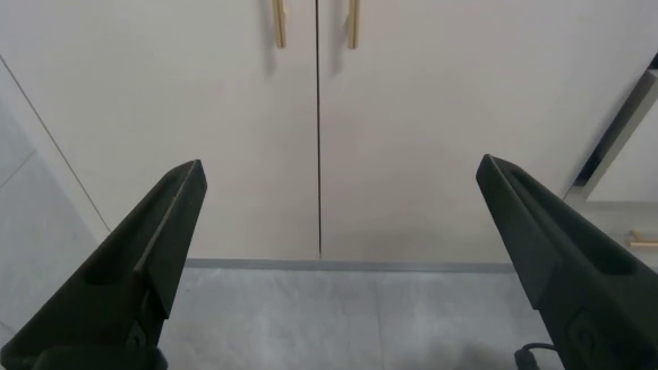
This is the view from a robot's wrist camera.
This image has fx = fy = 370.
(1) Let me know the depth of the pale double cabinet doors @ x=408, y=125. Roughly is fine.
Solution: 20 in
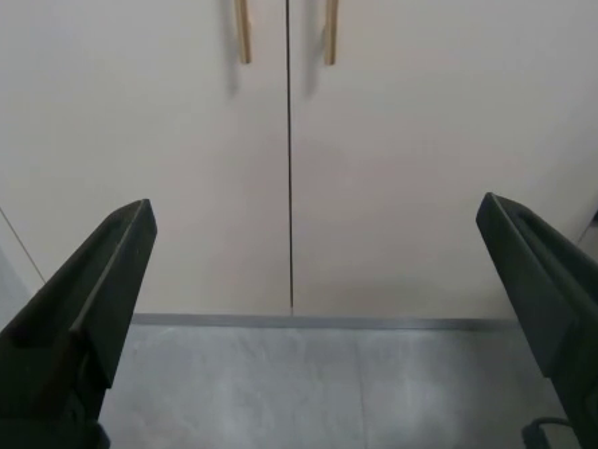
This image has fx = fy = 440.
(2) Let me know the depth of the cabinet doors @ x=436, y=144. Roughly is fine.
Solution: 20 in
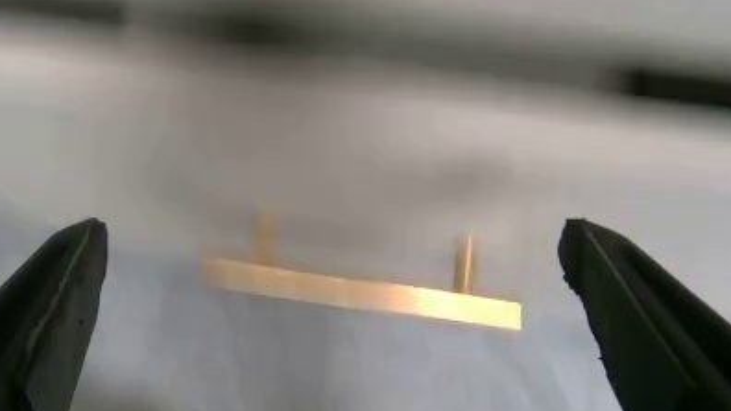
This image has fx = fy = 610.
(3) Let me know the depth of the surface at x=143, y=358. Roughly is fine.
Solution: 26 in
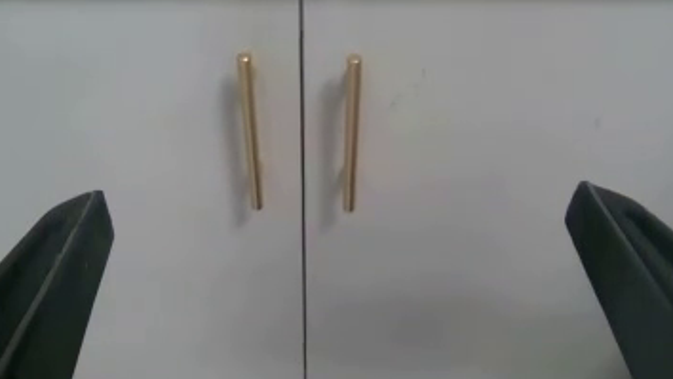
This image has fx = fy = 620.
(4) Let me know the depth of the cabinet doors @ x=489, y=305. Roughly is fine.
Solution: 26 in
